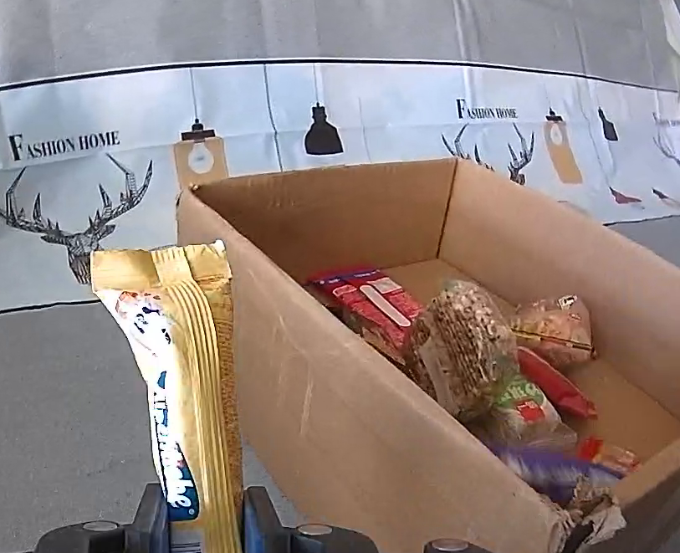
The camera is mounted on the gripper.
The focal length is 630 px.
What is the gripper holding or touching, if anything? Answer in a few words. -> A shiny yellow-gold wrapped packet.
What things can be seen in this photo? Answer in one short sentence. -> There is a cardboard box with several packaged items inside, a yellow packet, gripper fingers, and a backdrop printed with deer heads and lamps.
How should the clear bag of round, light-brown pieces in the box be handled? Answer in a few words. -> Grip it gently to avoid crushing it.
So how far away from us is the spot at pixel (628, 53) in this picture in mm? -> 1157
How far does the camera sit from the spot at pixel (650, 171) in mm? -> 1125
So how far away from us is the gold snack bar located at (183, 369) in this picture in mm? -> 132
